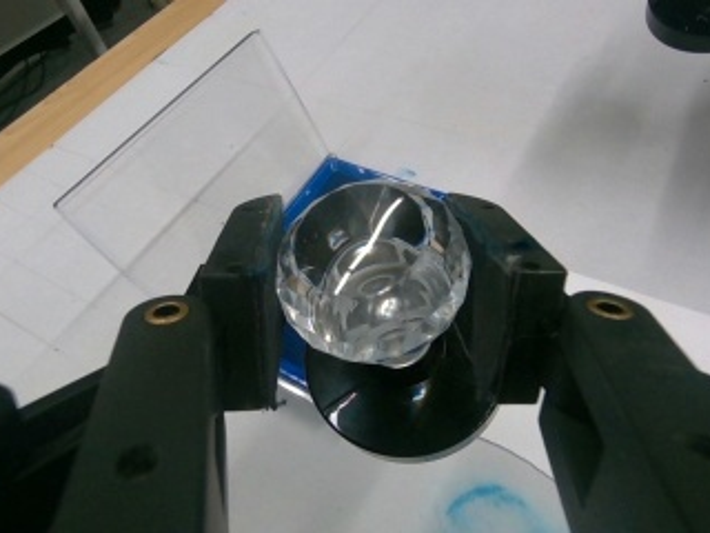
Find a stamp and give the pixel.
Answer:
(373, 272)

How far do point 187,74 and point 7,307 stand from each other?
23.1 centimetres

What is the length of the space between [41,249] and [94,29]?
5.326 ft

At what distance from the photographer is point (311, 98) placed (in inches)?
14.24

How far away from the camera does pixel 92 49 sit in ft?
5.258

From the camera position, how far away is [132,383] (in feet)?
0.202

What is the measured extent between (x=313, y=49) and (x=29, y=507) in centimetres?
40.2

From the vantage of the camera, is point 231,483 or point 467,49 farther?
point 467,49

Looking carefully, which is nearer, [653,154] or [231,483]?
[231,483]

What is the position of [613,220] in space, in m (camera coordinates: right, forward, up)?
(0.141, 0.267, 0.025)

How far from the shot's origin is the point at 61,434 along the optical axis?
2.64 inches

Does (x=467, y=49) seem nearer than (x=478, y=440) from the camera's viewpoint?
No

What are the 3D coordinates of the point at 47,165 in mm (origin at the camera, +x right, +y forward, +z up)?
(-230, 352, 76)

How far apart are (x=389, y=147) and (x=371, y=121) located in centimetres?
3.2

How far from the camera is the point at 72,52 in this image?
1638 mm

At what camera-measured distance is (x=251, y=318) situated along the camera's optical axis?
0.081 metres

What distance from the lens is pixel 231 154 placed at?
0.259m

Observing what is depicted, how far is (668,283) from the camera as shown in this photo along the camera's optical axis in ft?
0.793
